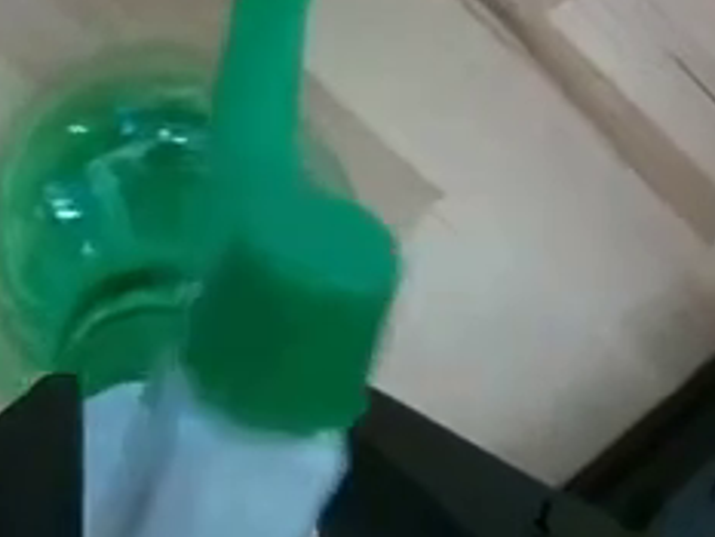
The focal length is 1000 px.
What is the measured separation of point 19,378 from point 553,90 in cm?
14.7

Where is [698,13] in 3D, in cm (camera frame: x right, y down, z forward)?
(7.4, -5.7, 24.6)

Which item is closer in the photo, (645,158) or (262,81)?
(262,81)

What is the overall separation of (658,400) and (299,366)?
0.216m

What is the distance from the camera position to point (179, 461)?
0.086 metres

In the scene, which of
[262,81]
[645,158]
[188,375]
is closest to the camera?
[188,375]

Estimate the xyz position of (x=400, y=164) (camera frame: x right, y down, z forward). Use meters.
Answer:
(0.009, -0.025, 0.245)

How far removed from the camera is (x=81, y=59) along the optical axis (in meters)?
0.222

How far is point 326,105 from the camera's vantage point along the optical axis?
23.7cm

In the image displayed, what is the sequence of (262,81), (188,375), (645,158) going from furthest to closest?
(645,158), (262,81), (188,375)

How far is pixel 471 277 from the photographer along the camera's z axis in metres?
0.258

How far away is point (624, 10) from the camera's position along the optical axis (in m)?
0.243

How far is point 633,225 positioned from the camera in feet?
0.857

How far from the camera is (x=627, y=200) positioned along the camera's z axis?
0.849 ft

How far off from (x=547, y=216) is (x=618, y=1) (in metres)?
0.051

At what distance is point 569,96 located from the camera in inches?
9.73

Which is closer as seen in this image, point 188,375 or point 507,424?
point 188,375

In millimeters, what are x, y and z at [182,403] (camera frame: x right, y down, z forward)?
(-15, 11, 84)

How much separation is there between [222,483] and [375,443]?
1.4 centimetres

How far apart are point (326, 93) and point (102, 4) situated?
55mm

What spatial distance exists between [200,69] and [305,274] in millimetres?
162

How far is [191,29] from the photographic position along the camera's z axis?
0.735 feet
